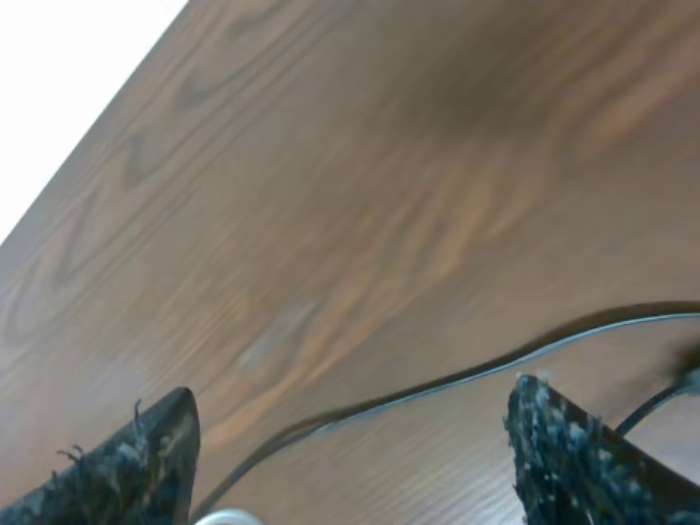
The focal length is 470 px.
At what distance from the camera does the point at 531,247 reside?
274 mm

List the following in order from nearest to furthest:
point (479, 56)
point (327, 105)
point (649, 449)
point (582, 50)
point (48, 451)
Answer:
point (649, 449), point (582, 50), point (479, 56), point (327, 105), point (48, 451)

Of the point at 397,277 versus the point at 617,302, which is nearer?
the point at 617,302

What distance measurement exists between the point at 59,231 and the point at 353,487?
1.292 feet

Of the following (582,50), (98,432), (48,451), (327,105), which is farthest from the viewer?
(48,451)

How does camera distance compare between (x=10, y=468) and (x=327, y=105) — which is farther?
(x=10, y=468)

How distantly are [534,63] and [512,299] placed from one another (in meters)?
0.14

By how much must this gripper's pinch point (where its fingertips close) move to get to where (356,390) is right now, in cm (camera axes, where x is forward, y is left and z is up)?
(21.9, -0.6, -5.0)

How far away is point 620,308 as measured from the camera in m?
0.25

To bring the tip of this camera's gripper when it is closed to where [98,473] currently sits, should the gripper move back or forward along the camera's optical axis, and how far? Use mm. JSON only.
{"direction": "back", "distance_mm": 28}

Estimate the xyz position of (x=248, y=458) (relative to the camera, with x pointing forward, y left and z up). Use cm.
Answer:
(34.8, 7.5, -14.5)

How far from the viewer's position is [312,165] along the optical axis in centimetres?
34.8

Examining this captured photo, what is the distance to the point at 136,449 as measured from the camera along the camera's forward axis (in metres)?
0.07

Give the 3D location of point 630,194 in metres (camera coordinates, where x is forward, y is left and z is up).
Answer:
(0.254, -0.150, 0.036)

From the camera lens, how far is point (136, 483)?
0.07 metres

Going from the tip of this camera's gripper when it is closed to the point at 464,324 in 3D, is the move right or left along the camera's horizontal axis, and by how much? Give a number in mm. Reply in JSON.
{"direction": "right", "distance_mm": 71}

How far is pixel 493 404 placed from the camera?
0.901ft

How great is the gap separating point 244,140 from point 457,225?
191mm

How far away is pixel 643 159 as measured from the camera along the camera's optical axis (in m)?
0.25

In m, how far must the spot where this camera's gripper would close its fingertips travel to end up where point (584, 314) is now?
0.21

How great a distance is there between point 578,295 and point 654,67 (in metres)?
0.13

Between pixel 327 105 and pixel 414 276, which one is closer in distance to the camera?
pixel 414 276

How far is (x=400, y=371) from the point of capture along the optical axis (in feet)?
0.99

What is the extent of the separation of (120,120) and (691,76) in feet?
1.50

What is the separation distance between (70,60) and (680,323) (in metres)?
0.48

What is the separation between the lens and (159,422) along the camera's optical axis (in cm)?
8.3

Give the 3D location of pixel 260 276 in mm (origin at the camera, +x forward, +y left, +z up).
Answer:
(360, 68, -11)
